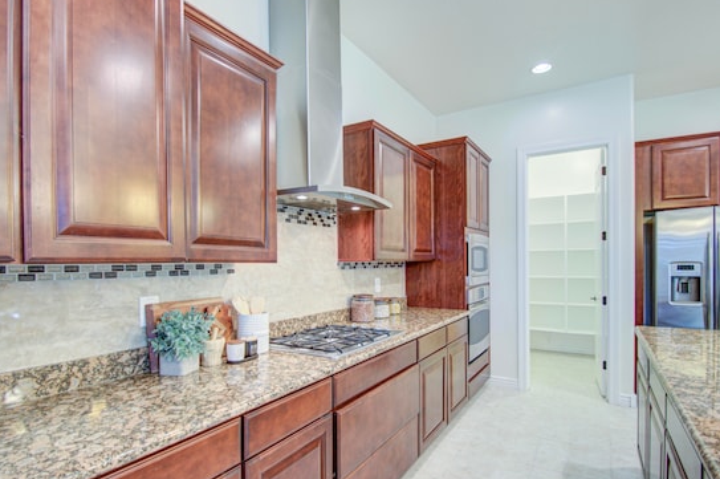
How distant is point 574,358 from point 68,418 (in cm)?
529

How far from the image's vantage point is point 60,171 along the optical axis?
1031 mm

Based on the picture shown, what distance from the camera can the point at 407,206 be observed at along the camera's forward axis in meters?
3.01

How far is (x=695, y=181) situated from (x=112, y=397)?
4.31 m

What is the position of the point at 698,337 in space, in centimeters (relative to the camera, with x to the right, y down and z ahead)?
(185, 54, 202)

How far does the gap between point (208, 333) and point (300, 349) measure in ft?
1.46

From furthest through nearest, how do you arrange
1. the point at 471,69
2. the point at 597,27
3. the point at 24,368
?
the point at 471,69, the point at 597,27, the point at 24,368

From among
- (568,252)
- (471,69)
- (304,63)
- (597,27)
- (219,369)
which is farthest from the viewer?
(568,252)

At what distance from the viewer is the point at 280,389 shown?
1.35m

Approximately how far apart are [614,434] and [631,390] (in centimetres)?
72

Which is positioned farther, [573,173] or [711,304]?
[573,173]

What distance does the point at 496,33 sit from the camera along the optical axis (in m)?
2.77

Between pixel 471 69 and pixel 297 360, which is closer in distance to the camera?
pixel 297 360

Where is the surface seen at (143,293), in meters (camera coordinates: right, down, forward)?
(-0.85, 0.21, 1.56)

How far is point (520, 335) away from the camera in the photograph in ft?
12.3

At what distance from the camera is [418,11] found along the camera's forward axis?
254cm

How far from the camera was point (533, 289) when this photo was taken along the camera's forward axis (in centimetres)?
539

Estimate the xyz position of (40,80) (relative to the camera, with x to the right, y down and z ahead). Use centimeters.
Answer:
(-79, -39, 99)

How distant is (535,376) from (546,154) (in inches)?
94.7

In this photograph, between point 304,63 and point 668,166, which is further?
point 668,166

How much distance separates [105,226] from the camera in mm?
1119

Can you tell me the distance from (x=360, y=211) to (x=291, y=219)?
0.52 meters

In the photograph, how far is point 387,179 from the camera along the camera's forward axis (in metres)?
2.73
